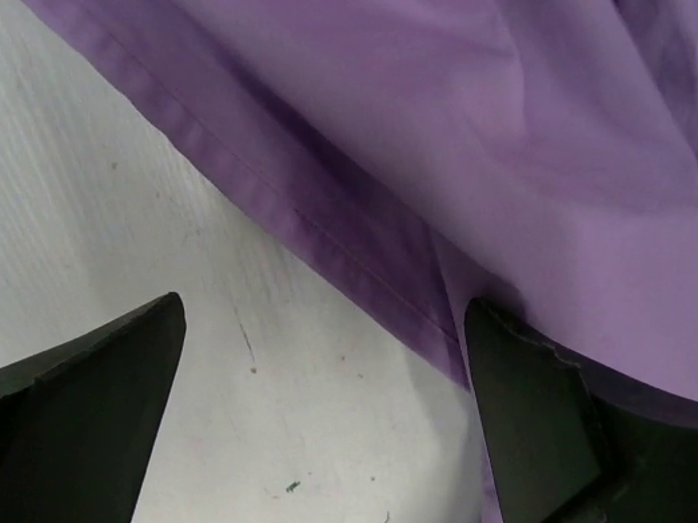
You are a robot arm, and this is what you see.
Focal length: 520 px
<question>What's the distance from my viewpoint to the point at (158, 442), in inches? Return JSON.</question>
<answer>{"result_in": 8.6}</answer>
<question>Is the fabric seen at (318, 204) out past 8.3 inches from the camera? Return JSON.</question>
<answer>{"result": false}</answer>
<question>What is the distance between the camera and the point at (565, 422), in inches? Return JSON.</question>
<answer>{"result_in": 3.4}</answer>
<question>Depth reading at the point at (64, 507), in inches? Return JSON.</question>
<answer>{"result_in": 3.4}</answer>
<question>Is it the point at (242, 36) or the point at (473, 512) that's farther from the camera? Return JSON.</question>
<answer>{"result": "point at (473, 512)"}</answer>
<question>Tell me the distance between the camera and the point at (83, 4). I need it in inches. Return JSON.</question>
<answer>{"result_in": 5.8}</answer>
